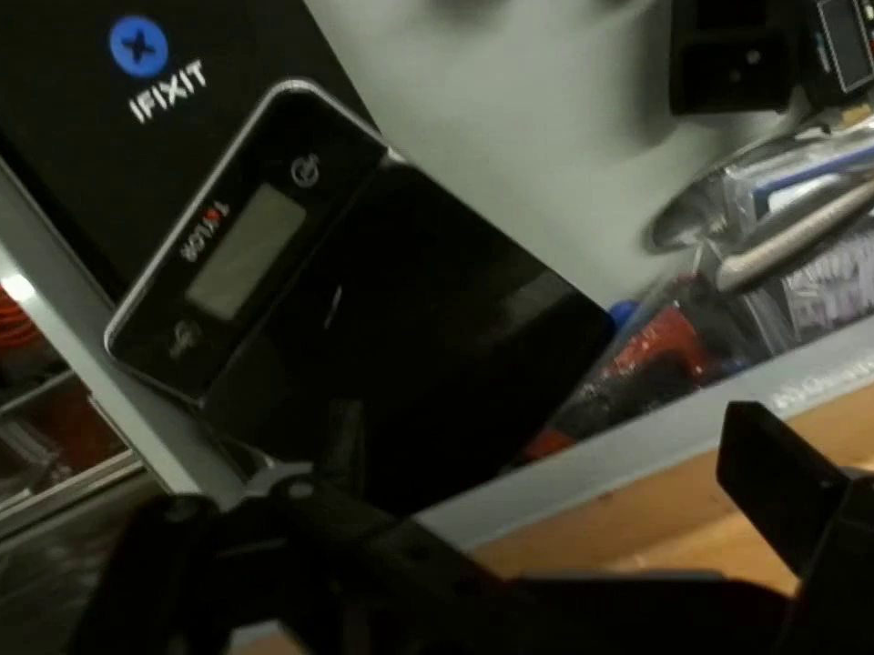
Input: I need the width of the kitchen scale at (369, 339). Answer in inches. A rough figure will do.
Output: The estimated width of the kitchen scale at (369, 339) is 8 in.
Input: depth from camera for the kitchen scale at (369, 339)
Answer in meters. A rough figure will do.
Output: The z-distance from the camera to the kitchen scale at (369, 339) is 0.30 m.
